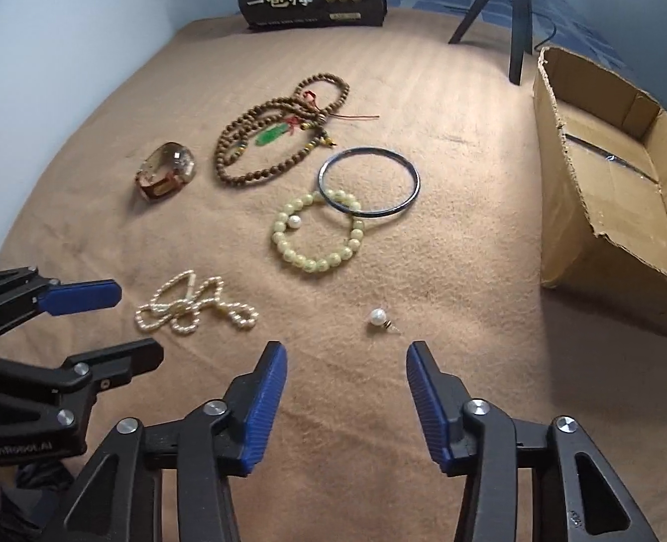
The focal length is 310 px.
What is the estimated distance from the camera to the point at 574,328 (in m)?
0.143

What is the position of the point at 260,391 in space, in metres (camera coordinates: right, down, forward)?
(-0.022, 0.037, 0.088)

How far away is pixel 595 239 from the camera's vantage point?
10.1cm

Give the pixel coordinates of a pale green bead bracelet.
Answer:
(316,234)

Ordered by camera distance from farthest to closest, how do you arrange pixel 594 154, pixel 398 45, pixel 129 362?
pixel 398 45 > pixel 594 154 > pixel 129 362

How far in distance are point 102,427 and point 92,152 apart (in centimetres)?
36.0

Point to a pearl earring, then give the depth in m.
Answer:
(379,319), 0.161 m

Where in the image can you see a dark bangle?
(369, 181)

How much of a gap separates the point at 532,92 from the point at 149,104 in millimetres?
492

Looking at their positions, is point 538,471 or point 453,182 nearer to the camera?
point 538,471

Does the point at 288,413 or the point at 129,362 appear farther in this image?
the point at 288,413

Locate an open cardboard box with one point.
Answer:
[625,196]

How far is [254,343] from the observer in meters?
0.169

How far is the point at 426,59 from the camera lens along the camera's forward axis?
293 mm

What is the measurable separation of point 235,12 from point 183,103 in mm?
404

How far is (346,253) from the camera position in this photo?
7.11 inches

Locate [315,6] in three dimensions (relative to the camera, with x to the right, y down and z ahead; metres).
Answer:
(-0.034, -0.405, 0.346)

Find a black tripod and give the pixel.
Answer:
(519, 0)

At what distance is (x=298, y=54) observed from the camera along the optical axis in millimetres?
328

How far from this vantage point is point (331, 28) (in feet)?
1.204

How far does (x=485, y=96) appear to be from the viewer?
0.249m

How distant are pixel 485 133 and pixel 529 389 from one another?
202 millimetres
